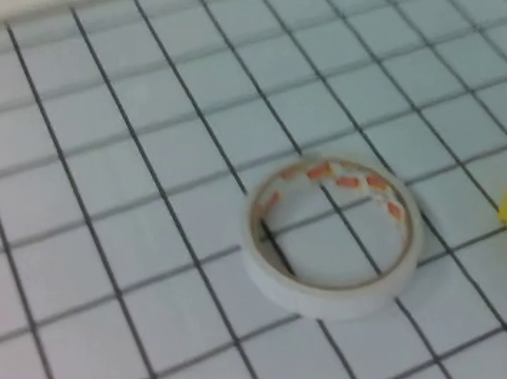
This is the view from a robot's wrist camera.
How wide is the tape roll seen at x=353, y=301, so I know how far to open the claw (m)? 0.089 metres
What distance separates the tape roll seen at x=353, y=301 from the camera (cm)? 40.5 centimetres
